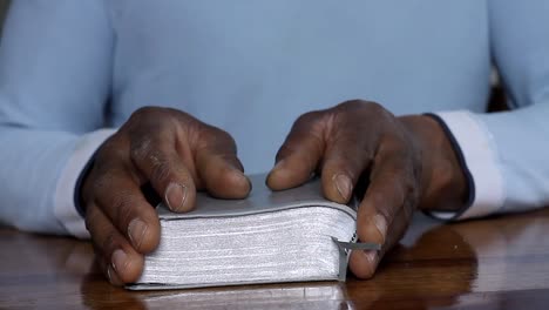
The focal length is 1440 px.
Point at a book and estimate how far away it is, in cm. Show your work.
Position in the image: (253, 240)
Edges: (146, 256), (354, 226)
Size in the image = sqrt((354 - 146)**2 + (256 - 226)**2) = 210 px
Actual size ~ 13.5 cm
Depth = focal length * actual size / size in the image = 1440 * 13.5 / 210 = 92.6 cm
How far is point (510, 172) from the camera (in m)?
1.208
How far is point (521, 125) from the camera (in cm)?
125.7
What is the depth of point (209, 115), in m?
1.368
